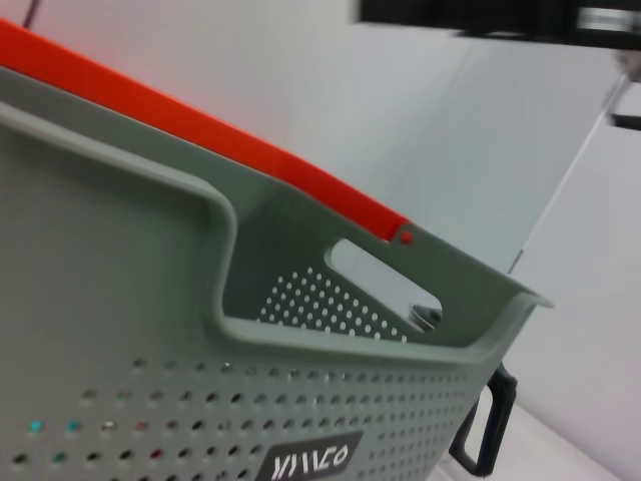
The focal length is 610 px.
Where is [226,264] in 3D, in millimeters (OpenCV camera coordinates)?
(-22, 5, 157)

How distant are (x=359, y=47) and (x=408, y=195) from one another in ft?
0.650

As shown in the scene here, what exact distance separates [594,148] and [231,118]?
0.642 m

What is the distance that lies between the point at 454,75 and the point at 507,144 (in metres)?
0.171

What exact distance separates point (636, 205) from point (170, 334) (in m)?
0.847

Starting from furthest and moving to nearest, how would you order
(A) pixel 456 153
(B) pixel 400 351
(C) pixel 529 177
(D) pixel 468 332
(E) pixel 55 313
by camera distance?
1. (C) pixel 529 177
2. (A) pixel 456 153
3. (D) pixel 468 332
4. (B) pixel 400 351
5. (E) pixel 55 313

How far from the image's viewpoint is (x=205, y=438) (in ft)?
0.647

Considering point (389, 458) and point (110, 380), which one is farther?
point (389, 458)

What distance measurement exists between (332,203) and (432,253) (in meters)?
0.097

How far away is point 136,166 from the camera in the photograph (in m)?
0.131

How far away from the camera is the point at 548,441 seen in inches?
31.94

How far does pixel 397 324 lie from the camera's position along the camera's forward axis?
440 mm

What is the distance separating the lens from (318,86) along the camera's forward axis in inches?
20.40

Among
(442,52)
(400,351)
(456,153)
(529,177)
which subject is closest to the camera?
(400,351)

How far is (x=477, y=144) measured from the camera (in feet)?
2.346

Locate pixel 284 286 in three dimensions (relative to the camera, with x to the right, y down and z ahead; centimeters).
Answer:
(-2.4, 3.4, 49.7)

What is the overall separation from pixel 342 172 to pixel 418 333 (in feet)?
0.691

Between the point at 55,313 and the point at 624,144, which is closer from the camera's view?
the point at 55,313

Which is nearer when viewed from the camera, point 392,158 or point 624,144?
point 392,158

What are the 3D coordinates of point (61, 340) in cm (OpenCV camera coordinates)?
(-6.1, 2.3, 14.8)

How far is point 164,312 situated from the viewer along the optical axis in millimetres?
162

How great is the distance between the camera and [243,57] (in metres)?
0.458

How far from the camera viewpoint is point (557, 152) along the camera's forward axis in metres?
0.863
